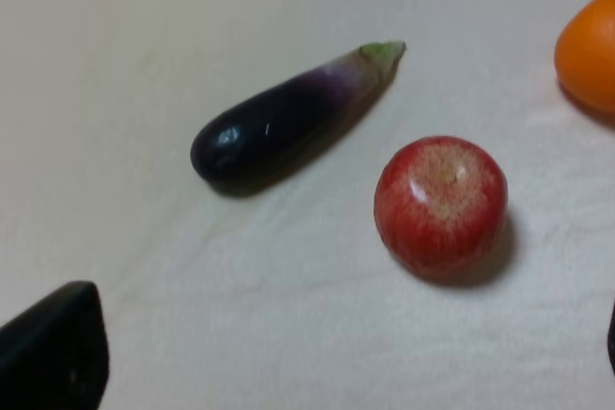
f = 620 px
So is the red apple seen at (442,189) closer to the fingertips, or the orange fruit seen at (606,46)?
The red apple
